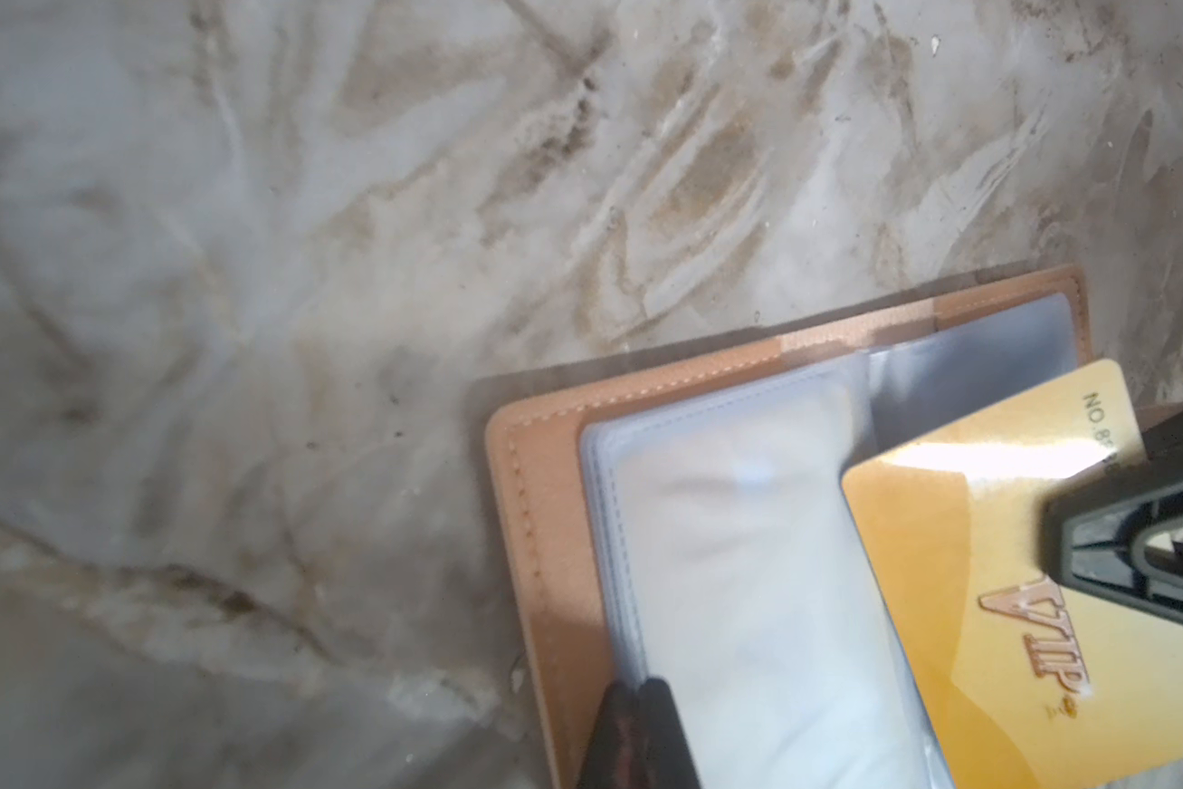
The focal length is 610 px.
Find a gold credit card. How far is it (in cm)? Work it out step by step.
Position in the image: (1065, 691)
Edges: (976, 413), (1099, 784)
Apparent size = sqrt((1099 - 976)^2 + (784 - 413)^2) = 391 px
True size: about 8.1 cm
Distance = focal length * true size / apparent size = 610 * 8.1 / 391 = 12.6 cm
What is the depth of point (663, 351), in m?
0.108
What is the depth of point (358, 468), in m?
0.086
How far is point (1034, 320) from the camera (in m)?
0.148
